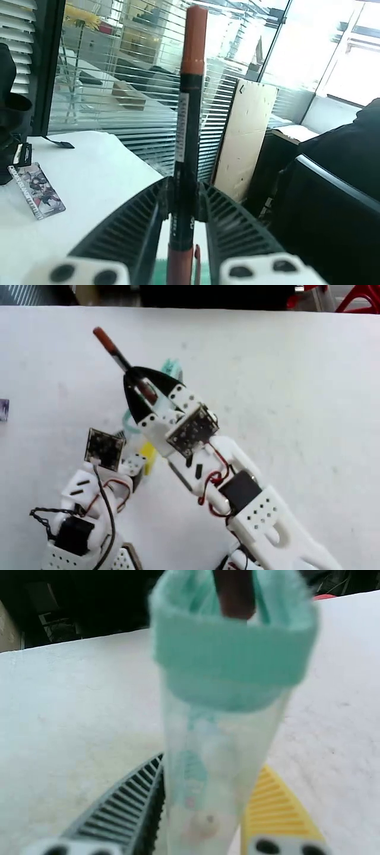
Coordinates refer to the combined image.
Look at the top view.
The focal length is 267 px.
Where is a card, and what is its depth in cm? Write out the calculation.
Position in the image: (36, 187)
Endpoints: (24, 167), (52, 214)
Span in the image = √((52 - 24)² + (214 - 167)²) = 55 px
Physical span ≈ 9.2 cm
Depth = focal length × physical span / span in the image = 267 × 9.2 / 55 = 44.7 cm
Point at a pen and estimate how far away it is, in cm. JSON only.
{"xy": [187, 118], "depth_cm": 12.4}
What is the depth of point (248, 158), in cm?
143.5
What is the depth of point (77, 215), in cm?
44.3
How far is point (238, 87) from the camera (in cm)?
113.5
